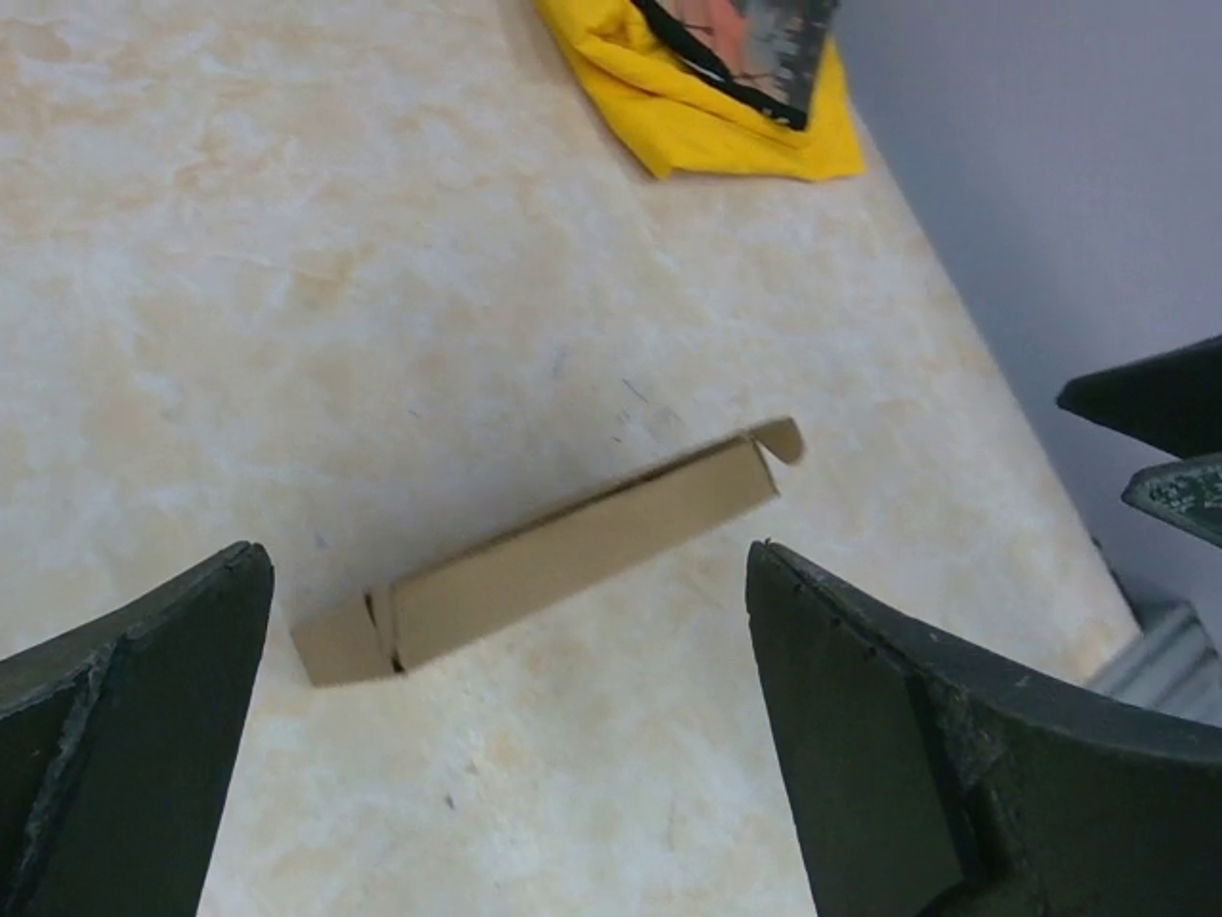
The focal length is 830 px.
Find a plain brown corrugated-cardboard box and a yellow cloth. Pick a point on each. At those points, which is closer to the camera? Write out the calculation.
Plain brown corrugated-cardboard box: pixel (501, 581), depth ≈ 30.8 cm
Yellow cloth: pixel (686, 128), depth ≈ 58.5 cm
Depths: 30.8 < 58.5
Closer: plain brown corrugated-cardboard box
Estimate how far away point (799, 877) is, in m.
0.47
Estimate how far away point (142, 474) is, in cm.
39.7
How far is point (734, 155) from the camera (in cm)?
60.5
